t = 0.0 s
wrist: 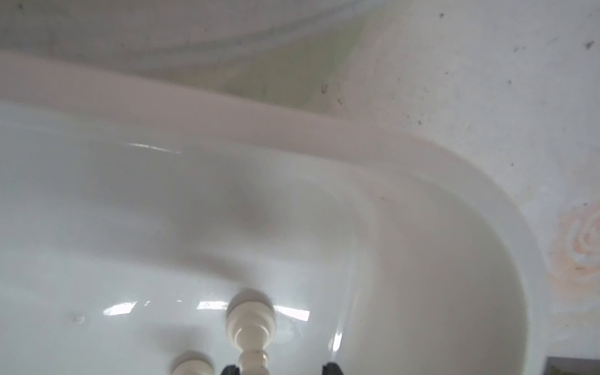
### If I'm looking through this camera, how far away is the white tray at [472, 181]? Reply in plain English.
In camera coordinates, the white tray at [472, 181] has a depth of 55 mm.

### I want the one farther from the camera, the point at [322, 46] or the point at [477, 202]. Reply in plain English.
Of the point at [322, 46] and the point at [477, 202], the one sitting further away is the point at [322, 46].

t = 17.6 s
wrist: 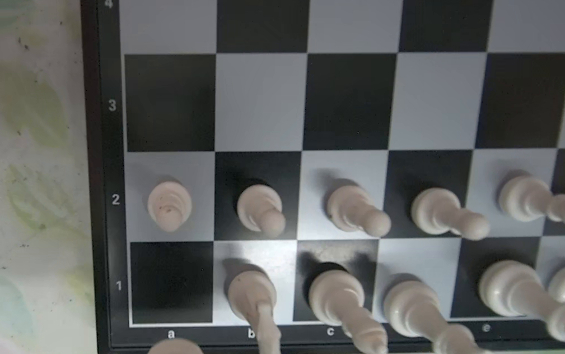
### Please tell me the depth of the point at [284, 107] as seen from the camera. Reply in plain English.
The point at [284, 107] appears at a camera distance of 140 mm.

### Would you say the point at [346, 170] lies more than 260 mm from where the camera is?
Nope.

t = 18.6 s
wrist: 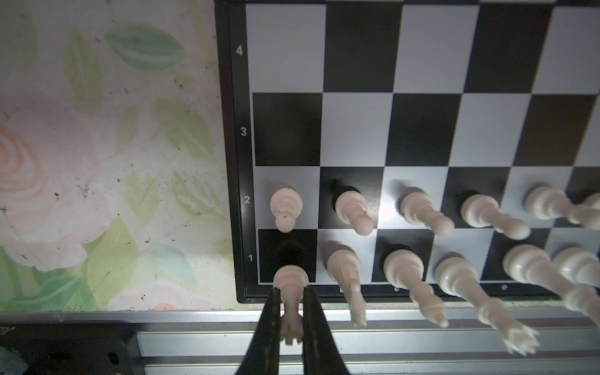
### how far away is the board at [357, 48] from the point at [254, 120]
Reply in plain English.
The point at [254, 120] and the board at [357, 48] are 53 mm apart.

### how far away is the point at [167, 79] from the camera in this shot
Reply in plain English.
The estimated depth of the point at [167, 79] from the camera is 107 mm.

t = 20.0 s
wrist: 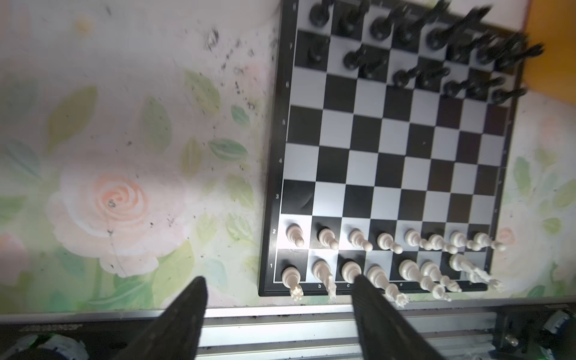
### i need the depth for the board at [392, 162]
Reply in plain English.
The distance from the camera to the board at [392, 162] comes out to 210 mm.

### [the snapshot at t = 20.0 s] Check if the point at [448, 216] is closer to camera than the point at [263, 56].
Nope.

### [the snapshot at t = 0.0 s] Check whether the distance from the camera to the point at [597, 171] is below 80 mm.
Nope.

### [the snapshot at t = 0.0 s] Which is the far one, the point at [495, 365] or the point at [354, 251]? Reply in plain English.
Comparing how far the point at [495, 365] and the point at [354, 251] are from the camera, the farther is the point at [354, 251].

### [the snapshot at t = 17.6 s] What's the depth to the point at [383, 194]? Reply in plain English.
The point at [383, 194] appears at a camera distance of 157 mm.

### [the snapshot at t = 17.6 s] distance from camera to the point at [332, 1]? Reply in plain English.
Judging by eye, the point at [332, 1] is 139 mm from the camera.

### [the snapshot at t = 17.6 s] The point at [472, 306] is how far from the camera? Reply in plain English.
The point at [472, 306] appears at a camera distance of 176 mm.

